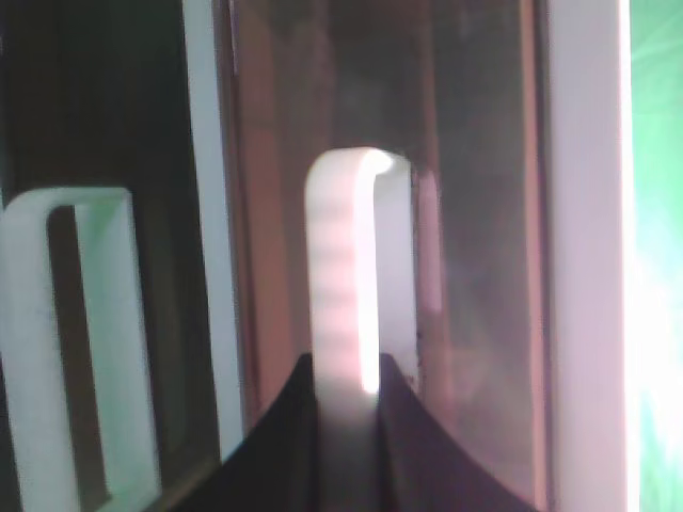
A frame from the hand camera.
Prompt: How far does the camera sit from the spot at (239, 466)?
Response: 2.9 inches

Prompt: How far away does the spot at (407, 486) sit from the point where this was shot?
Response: 2.8 inches

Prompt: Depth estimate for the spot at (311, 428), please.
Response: 3.4 inches

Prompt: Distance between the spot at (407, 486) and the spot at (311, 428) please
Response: 0.8 inches

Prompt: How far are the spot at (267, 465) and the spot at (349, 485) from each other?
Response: 1.0 inches

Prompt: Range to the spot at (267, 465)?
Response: 2.9 inches

